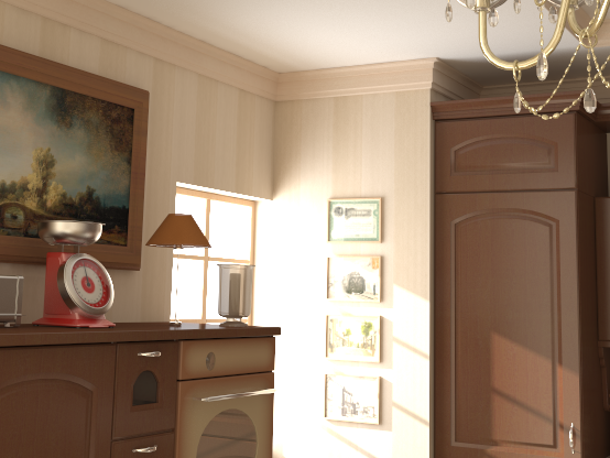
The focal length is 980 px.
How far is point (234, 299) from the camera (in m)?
3.483
